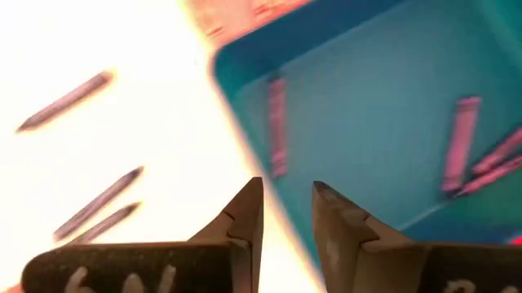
- Turn this photo 90° to the right: does the grey crayon at (87, 212) end up below or above the red crayon at (468, 104)?
(a) above
(b) below
- a
- To tow the red crayon at (468, 104) closer to the centre of the photo, which side of it should the rope be tied to, left or right?
(a) right
(b) left
- b
- If the gripper slid straight sideways into the grey crayon at (87, 212), which side of the grey crayon at (87, 212), as the camera sees it, would not take the hit, left or right?
(a) left
(b) right
- a
